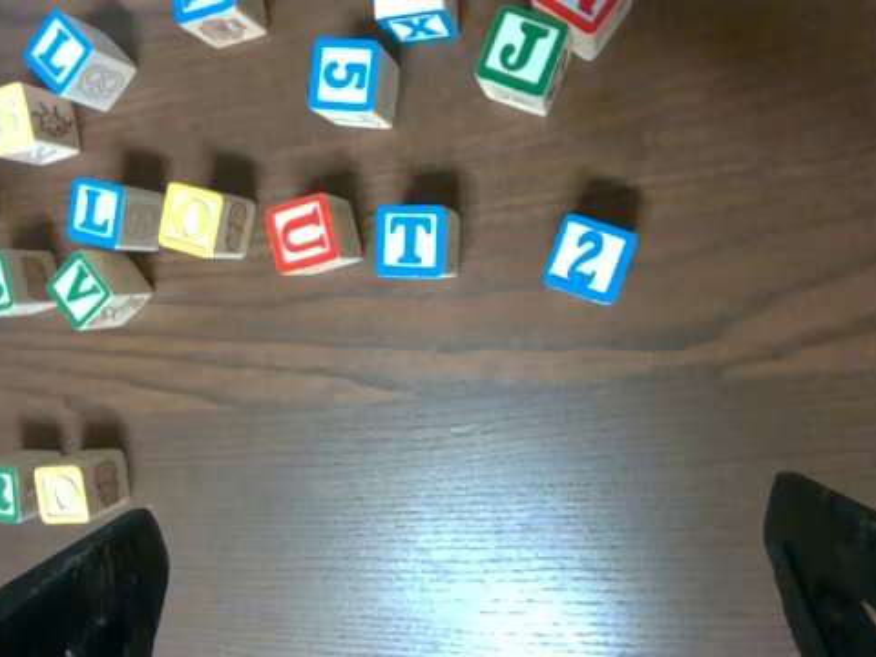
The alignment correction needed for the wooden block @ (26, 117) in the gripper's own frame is 0.21 meters left and 0.04 meters up.
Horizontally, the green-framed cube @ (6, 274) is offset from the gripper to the left.
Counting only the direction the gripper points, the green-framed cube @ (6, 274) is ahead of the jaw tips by 0.21 meters.
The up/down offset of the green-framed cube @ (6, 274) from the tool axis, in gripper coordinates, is 0.03 meters down.
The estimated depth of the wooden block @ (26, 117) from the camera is 0.29 meters.
